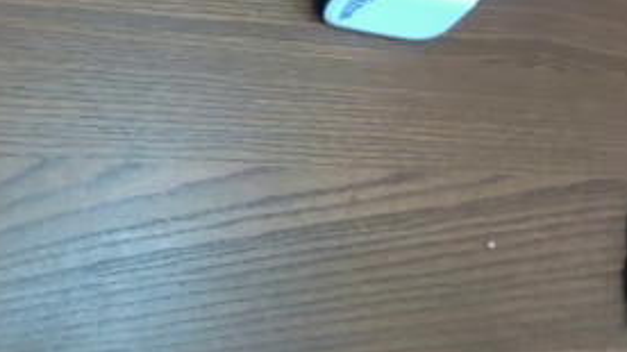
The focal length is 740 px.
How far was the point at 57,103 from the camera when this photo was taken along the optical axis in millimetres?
405

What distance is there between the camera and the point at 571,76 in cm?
58.4

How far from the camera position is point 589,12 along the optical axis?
606mm

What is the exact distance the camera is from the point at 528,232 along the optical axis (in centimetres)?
53.5

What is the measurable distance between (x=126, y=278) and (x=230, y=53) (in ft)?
0.509

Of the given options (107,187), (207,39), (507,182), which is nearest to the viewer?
(107,187)

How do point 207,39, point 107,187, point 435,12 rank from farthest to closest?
1. point 435,12
2. point 207,39
3. point 107,187

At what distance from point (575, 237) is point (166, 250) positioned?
0.297 metres

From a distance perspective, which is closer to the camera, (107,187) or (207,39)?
(107,187)

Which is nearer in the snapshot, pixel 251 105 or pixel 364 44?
pixel 251 105

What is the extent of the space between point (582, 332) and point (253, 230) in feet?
0.815

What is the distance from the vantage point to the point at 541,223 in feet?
1.778

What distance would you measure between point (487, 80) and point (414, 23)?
0.079 m

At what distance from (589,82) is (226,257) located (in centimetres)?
31.8

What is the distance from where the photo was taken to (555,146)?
56.3 cm

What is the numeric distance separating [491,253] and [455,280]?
0.117ft

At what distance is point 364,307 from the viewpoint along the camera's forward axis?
46.5 centimetres

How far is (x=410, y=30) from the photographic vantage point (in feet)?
1.671

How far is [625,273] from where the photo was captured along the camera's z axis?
567 millimetres

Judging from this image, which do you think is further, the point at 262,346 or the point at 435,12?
the point at 435,12

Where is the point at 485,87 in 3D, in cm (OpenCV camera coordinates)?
(11.5, -6.0, 54.6)

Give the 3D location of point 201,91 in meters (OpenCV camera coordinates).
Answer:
(-0.069, -0.051, 0.447)

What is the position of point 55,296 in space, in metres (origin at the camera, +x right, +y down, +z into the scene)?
(-0.139, 0.065, 0.381)
